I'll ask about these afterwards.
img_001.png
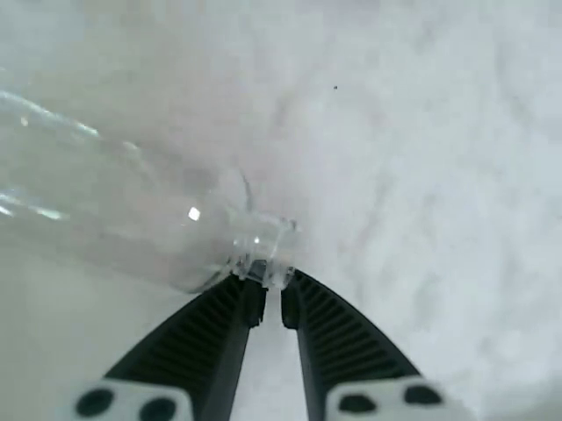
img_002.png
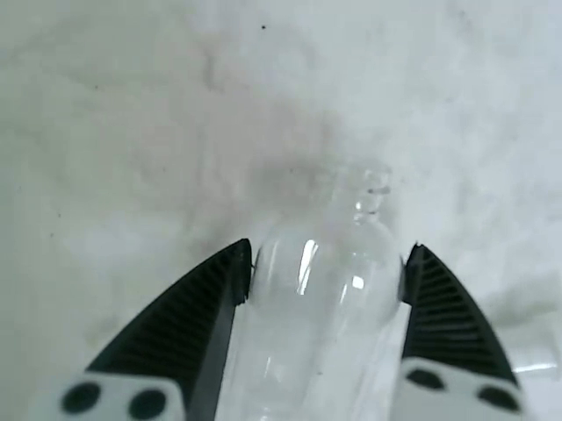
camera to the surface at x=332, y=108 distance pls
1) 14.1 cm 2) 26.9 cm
1)
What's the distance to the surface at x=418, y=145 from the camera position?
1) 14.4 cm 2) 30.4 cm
1)
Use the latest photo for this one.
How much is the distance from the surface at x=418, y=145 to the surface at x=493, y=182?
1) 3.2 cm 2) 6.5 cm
1)
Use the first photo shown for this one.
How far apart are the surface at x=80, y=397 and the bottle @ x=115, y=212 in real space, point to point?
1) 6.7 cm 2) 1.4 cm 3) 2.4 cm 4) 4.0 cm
1)
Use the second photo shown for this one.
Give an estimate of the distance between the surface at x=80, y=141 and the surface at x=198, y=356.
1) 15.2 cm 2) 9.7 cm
2)
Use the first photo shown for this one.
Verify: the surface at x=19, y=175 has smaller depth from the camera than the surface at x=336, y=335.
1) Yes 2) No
2)
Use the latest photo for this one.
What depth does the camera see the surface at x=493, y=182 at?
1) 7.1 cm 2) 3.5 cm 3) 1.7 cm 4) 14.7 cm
4)
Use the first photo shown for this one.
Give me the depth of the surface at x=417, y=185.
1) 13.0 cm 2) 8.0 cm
1)
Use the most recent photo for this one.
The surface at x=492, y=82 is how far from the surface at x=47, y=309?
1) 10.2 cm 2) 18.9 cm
2)
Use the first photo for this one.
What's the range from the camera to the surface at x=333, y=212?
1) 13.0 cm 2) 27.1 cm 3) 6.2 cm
1)
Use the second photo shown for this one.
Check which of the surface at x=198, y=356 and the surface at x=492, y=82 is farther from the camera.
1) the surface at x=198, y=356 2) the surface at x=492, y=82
2)
